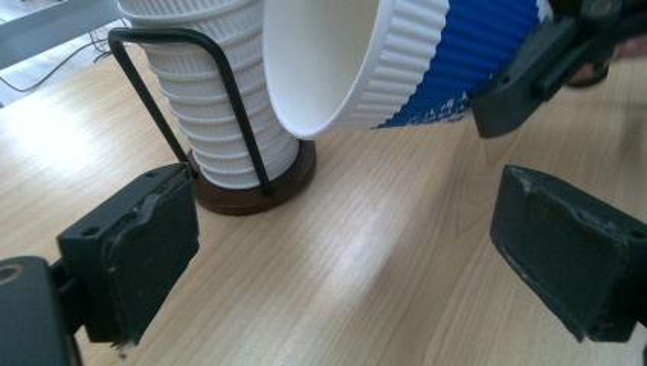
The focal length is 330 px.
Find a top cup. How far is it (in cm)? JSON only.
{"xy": [379, 64], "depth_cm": 8.2}
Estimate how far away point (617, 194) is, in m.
0.222
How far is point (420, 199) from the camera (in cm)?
23.4
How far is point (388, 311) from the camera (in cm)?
18.3
